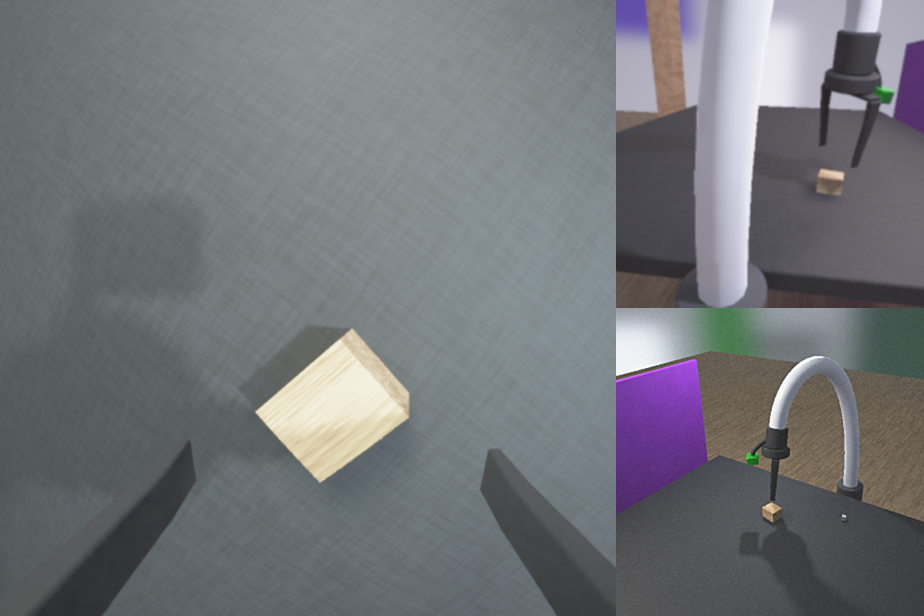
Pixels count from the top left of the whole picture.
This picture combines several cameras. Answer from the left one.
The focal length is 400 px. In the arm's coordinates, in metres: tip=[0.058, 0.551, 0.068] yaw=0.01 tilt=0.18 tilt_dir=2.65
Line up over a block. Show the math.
Block: pixel (336, 407)
Where the gripper would land: (357, 421)
Error right in the picture ≈ -0.008 m
Error up in the picture ≈ 0.005 m
Picture right, in the arm's axes = (cos(yaw), sin(yaw)) = (cos(0.01), sin(0.01)) = (1.000, 0.010)
Picture up, in the arm's axes = (-sin(yaw), cos(yaw)) = (-0.010, 1.000)
Move = error right × picture right + error up × picture up = -0.008 × (1.000, 0.010) + 0.005 × (-0.010, 1.000) = (-0.008, 0.005) m
Goal = tip + move = (0.058, 0.551) + (-0.008, 0.005) = (0.050, 0.556) m
Distance to move = √((-0.008)² + 0.005²) = 0.009 m
Lined up before moving (within 0.02 m)? 0.009 < 0.02, so yes
